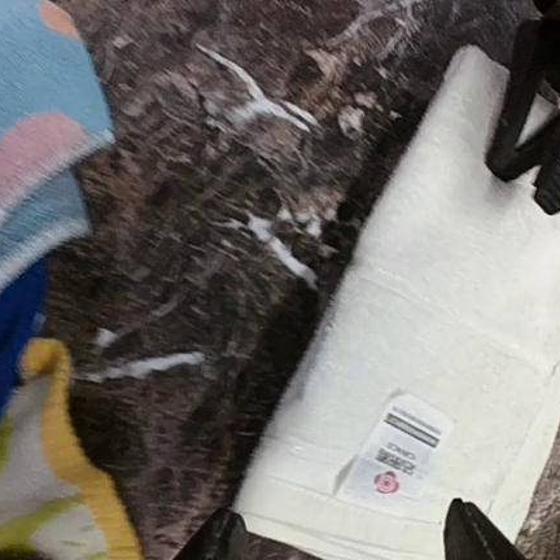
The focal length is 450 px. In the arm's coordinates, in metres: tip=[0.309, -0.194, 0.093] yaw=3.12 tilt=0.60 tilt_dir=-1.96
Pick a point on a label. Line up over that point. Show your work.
Label: pixel (389, 472)
Going straight down, the gripper lands at: (304, 464)
Error right in the image ≈ 0.032 m
Error up in the image ≈ -0.005 m
Image right, in the arm's axes = (cos(yaw), sin(yaw)) = (cos(3.12), sin(3.12)) = (-1.000, 0.022)
Image up, in the arm's axes = (-sin(yaw), cos(yaw)) = (-0.022, -1.000)
Move = error right * image right + error up * image up = 0.032 * (-1.000, 0.022) + (-0.005) * (-0.022, -1.000) = (-0.032, 0.006) m
Goal = tip + move = (0.309, -0.194) + (-0.032, 0.006) = (0.277, -0.188) m
Length of the move = sqrt((-0.032)^2 + 0.006^2) = 0.033 m
Lined up before the move (within 0.02 m)? 0.033 >= 0.02, so no
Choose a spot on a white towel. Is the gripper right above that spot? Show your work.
White towel: pixel (453, 332)
Going straight down, the gripper lands at: (304, 464)
Error right in the image ≈ 0.062 m
Error up in the image ≈ 0.047 m
Image right, in the arm's axes = (cos(yaw), sin(yaw)) = (cos(3.12), sin(3.12)) = (-1.000, 0.022)
Image up, in the arm's axes = (-sin(yaw), cos(yaw)) = (-0.022, -1.000)
Move = error right * image right + error up * image up = 0.062 * (-1.000, 0.022) + 0.047 * (-0.022, -1.000) = (-0.063, -0.046) m
Goal = tip + move = (0.309, -0.194) + (-0.063, -0.046) = (0.246, -0.240) m
Length of the move = sqrt((-0.063)^2 + (-0.046)^2) = 0.078 m
Lined up (within 0.02 m)? 0.078 >= 0.02, so no
